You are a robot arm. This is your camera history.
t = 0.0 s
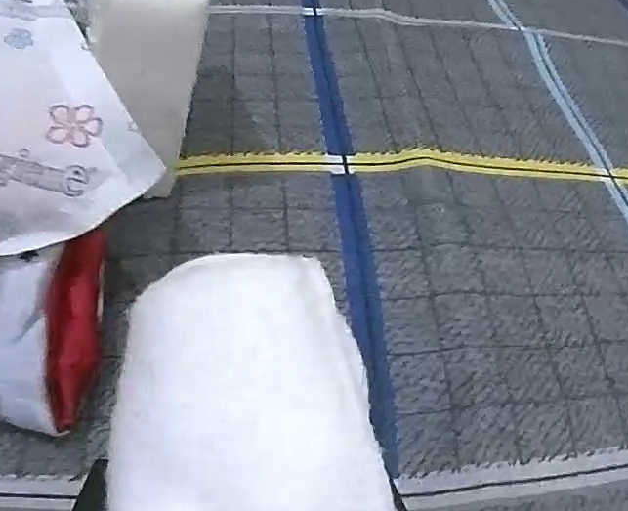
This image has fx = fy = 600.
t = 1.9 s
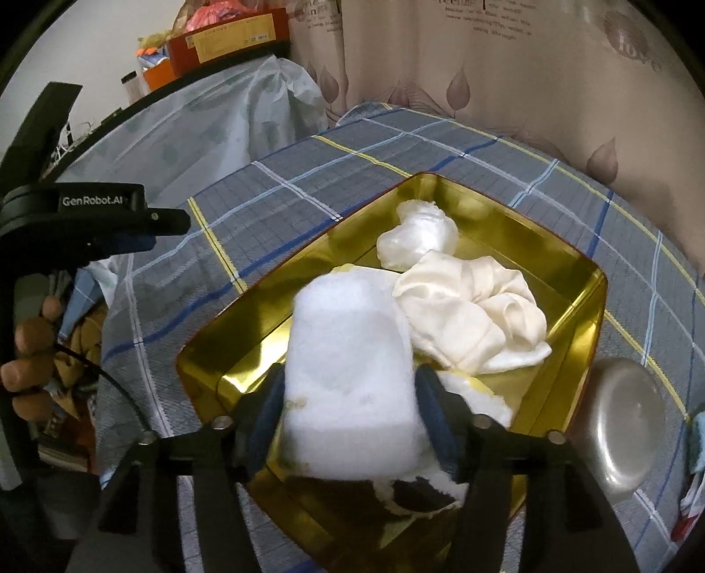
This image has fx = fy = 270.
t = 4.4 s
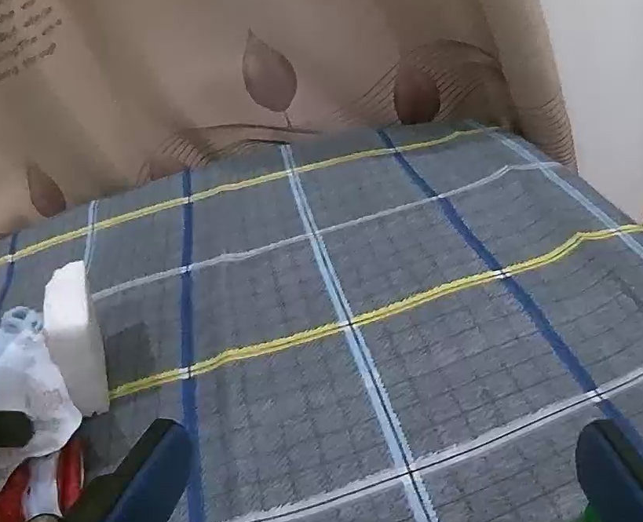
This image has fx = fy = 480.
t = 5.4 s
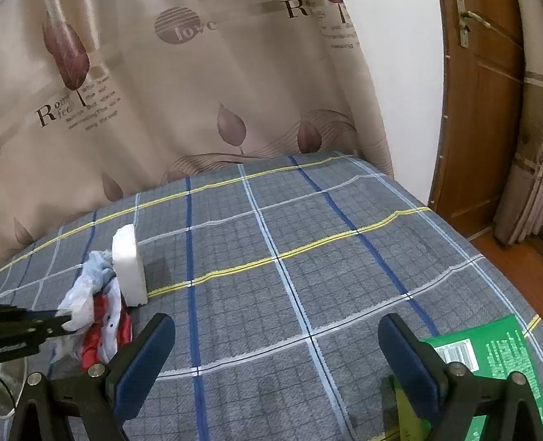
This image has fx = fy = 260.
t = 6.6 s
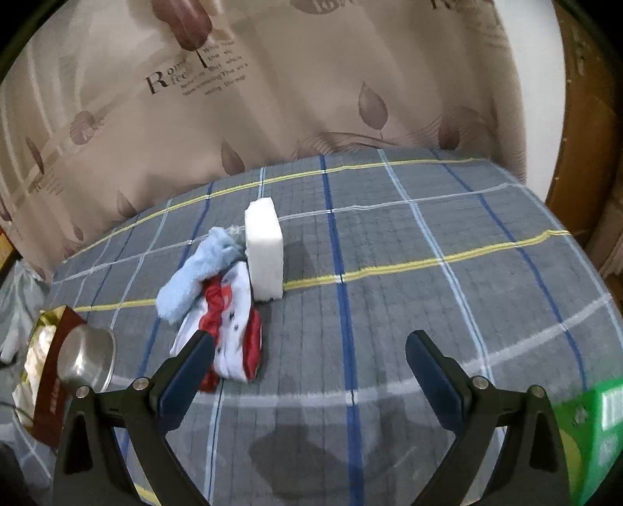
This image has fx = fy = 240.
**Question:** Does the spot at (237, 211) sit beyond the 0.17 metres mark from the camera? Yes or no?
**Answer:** Yes

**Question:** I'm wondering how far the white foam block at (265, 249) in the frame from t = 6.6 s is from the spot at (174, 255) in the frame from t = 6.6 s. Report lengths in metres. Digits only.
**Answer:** 0.213

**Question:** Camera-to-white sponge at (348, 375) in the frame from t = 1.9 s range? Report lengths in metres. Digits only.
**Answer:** 0.104

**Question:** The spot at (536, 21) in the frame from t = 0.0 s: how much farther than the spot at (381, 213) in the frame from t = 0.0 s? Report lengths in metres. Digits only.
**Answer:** 0.102

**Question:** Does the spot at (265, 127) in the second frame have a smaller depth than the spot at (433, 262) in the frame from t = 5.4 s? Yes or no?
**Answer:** No

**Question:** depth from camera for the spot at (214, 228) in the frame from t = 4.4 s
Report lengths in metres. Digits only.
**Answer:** 0.409

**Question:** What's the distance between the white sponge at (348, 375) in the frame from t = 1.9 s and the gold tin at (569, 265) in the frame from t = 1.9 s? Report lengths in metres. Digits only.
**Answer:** 0.178

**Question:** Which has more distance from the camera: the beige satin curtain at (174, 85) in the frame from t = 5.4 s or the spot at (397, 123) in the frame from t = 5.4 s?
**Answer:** spot at (397, 123) in the frame from t = 5.4 s

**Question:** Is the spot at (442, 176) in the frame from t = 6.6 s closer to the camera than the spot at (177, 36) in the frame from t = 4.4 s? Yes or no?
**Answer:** Yes

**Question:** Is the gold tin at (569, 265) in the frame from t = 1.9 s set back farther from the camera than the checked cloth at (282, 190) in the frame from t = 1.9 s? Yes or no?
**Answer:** No

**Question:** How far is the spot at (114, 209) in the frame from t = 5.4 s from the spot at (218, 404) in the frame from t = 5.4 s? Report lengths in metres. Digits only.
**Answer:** 0.417

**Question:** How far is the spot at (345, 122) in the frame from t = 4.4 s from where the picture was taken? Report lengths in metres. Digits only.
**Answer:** 0.512

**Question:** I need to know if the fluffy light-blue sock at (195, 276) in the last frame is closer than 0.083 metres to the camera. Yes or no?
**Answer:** No

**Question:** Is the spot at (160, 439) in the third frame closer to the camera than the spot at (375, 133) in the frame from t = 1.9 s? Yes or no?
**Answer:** Yes

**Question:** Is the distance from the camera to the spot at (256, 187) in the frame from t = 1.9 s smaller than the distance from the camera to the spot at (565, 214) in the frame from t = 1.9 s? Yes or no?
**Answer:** No

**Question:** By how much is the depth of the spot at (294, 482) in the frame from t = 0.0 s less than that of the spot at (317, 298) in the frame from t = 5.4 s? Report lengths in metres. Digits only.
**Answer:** 0.142

